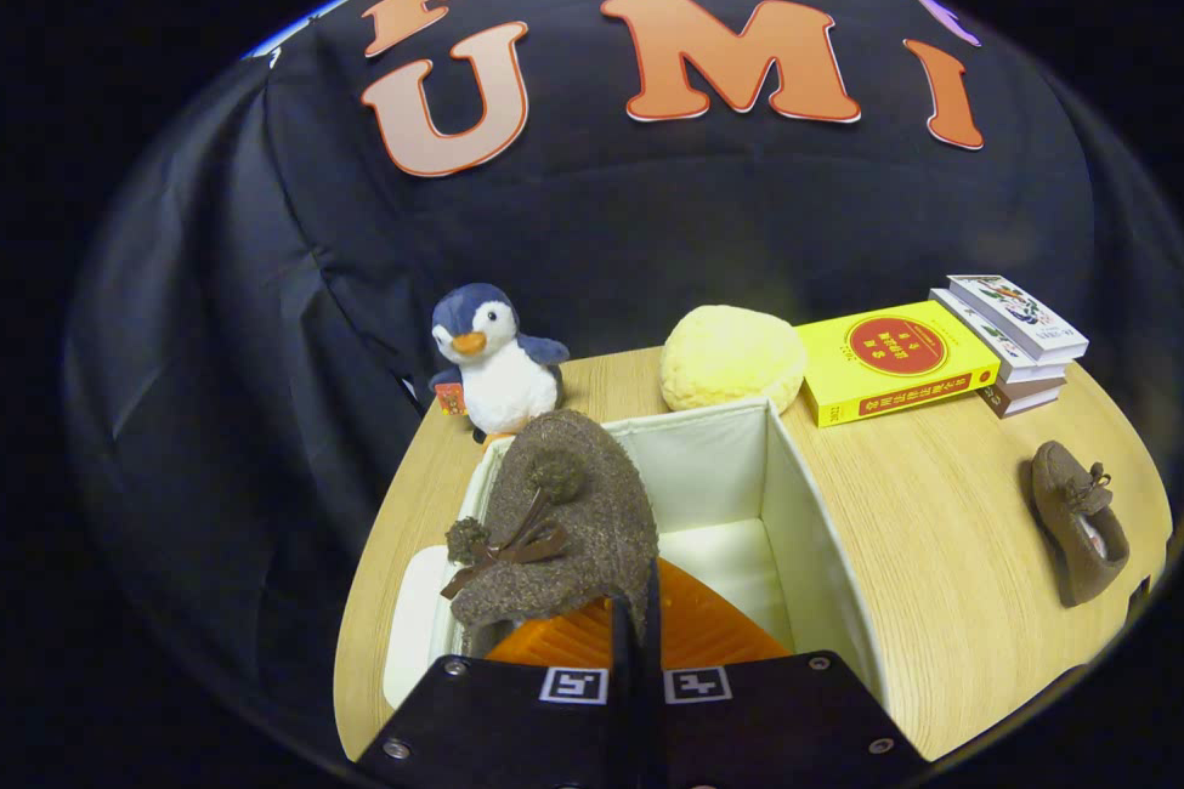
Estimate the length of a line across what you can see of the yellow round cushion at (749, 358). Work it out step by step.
Actual span: about 16.0 cm
Opposite edges: (661, 357), (807, 359)
Apparent span = sqrt((807 - 661)^2 + (359 - 357)^2) = 146 px
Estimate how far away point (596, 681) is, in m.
0.062
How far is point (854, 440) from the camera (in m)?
0.407
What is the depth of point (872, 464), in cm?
37.3
